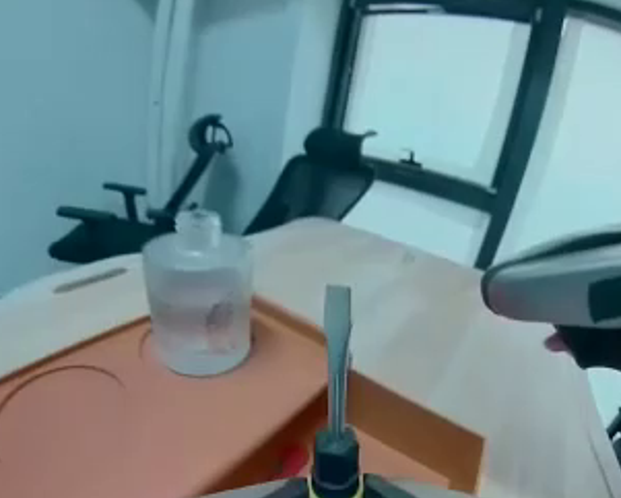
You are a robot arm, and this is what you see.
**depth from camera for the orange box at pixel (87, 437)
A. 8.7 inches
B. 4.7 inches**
B.

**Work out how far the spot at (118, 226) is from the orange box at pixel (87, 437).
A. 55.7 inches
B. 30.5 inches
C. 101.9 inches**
A.

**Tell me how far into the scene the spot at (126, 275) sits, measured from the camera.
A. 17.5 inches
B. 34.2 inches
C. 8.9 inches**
A.

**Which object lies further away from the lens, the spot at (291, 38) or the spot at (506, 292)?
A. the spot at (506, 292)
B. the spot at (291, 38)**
B.

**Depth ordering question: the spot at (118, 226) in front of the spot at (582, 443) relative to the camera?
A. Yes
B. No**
B.

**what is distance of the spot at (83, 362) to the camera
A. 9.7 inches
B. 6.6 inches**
B.

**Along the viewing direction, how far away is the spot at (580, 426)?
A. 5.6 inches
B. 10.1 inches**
B.

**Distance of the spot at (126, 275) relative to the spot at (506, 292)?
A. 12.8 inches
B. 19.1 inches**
B.

